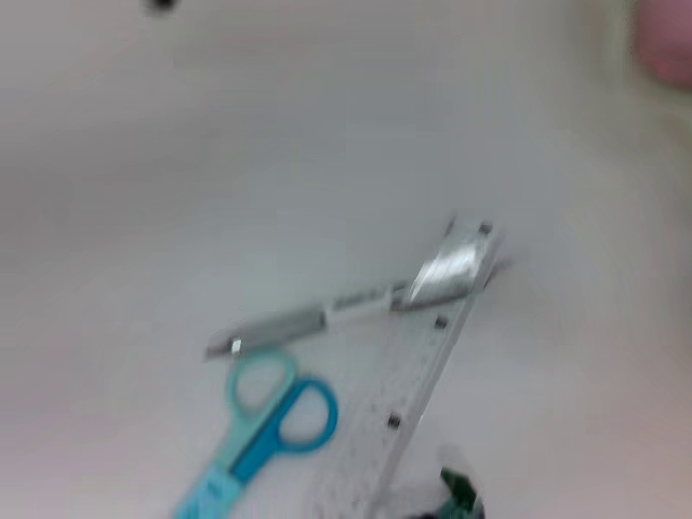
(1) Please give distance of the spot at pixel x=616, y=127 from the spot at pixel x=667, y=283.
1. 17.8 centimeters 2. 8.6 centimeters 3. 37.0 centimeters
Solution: 2.
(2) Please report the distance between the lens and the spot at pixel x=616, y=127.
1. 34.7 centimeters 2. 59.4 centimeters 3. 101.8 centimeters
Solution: 1.
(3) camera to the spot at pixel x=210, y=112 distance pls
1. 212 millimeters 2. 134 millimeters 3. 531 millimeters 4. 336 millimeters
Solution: 4.
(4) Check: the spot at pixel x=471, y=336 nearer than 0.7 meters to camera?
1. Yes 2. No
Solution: 1.
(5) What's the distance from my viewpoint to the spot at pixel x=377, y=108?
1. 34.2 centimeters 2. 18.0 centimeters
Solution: 1.
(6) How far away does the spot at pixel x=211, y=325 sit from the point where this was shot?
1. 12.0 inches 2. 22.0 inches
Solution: 1.
